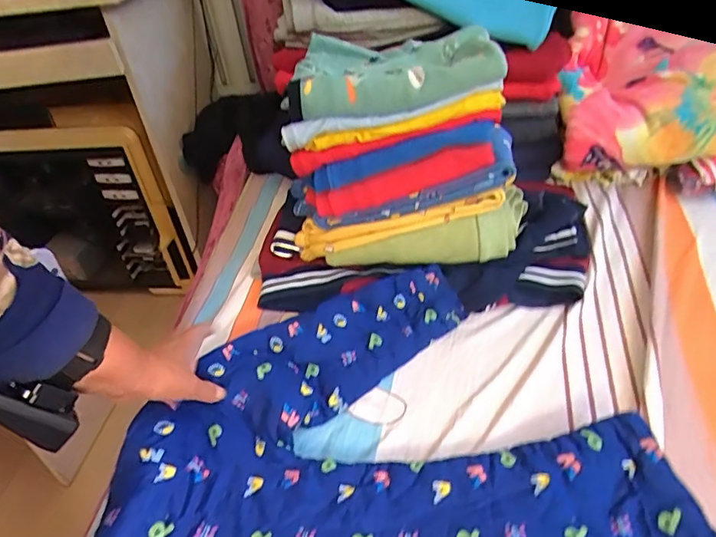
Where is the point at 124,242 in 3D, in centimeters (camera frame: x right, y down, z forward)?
(-55.5, -6.3, 124.4)

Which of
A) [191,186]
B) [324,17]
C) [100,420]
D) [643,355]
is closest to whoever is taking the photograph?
[643,355]

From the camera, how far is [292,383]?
54.0cm

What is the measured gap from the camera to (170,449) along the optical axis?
490 millimetres

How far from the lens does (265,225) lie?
844 mm

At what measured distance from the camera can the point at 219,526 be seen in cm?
45.3

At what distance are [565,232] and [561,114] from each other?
263 millimetres

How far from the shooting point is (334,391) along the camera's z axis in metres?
0.570

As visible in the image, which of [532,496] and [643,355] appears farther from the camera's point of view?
[643,355]

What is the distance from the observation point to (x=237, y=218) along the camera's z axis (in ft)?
3.030

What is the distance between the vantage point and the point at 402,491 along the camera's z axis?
465mm

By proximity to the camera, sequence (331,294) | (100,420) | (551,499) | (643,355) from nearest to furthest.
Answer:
1. (551,499)
2. (643,355)
3. (331,294)
4. (100,420)

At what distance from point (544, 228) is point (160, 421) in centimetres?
52.0

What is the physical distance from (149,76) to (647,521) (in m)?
1.044

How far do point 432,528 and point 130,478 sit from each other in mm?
269

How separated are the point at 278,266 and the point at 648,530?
525 millimetres

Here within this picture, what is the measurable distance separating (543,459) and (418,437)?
0.123 metres

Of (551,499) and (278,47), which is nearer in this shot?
(551,499)

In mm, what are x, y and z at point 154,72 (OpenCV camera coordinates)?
(-400, -386, 1030)

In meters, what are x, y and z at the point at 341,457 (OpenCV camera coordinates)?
(-0.017, 0.186, 0.514)

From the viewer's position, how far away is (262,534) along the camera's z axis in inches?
17.65

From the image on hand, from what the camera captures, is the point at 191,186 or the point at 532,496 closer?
the point at 532,496

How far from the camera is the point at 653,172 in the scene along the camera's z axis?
34.29 inches
